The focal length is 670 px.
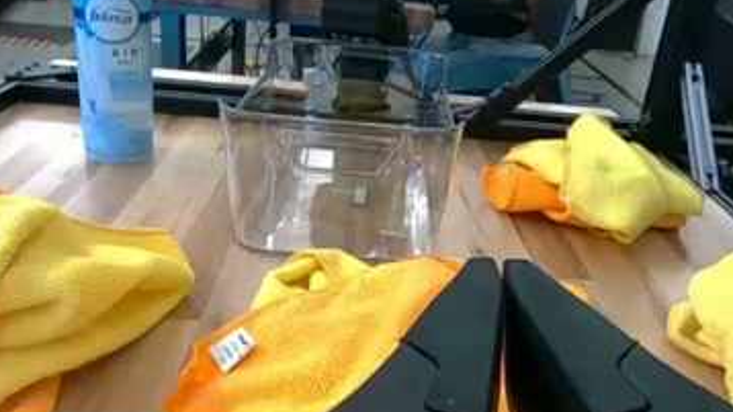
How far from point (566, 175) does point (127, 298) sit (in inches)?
14.20

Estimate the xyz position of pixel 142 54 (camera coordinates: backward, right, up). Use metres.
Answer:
(-0.589, -0.190, 0.131)

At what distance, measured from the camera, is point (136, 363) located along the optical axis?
1.226 feet

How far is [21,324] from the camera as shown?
0.32 meters

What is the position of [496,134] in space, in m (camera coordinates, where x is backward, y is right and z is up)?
(-0.768, 0.154, 0.084)

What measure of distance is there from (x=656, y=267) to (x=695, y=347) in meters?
0.12

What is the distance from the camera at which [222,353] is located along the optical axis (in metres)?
0.35

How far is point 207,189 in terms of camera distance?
0.58 m

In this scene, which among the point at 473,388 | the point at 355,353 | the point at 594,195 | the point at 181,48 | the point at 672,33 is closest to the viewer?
the point at 473,388

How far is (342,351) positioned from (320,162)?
0.554 feet

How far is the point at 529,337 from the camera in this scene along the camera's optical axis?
0.08m

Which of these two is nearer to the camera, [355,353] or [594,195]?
[355,353]

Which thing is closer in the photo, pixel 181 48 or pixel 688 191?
pixel 688 191

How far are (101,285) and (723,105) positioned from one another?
343.5 centimetres

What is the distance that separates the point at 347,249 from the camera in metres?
0.49

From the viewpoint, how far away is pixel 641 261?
20.15 inches

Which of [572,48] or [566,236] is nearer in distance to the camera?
[566,236]

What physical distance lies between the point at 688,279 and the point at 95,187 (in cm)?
48.1

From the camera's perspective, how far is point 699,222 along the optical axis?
1.941 ft

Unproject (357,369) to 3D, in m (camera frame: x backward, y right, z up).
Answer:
(-0.314, -0.003, -0.076)

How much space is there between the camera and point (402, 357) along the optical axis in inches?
2.82

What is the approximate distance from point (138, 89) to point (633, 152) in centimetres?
44.6

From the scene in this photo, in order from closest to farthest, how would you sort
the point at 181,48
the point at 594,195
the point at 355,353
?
the point at 355,353 → the point at 594,195 → the point at 181,48
